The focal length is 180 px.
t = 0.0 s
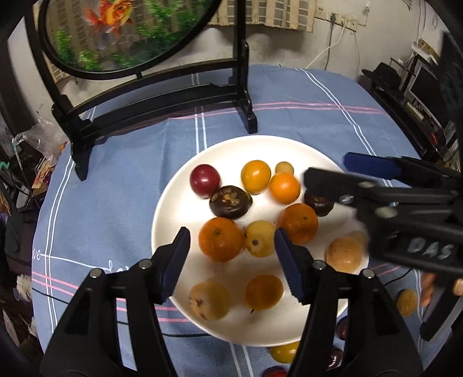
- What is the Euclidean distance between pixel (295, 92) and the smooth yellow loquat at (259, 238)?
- About 0.34 meters apart.
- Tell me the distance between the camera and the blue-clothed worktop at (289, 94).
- The blue-clothed worktop at (289, 94) sits about 0.34 meters away.
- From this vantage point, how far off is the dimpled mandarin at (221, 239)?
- It's 0.16 meters away.
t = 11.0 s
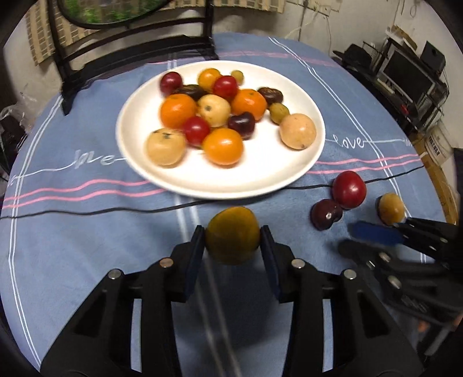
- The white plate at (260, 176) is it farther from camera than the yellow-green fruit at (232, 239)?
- Yes.
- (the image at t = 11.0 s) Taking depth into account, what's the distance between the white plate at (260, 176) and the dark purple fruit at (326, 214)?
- Looks like 0.08 meters.
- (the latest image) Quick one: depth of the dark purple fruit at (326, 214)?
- 0.15 meters from the camera.
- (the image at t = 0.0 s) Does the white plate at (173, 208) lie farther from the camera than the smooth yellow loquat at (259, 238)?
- Yes.
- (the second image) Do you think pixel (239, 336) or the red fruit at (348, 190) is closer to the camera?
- Should be pixel (239, 336).
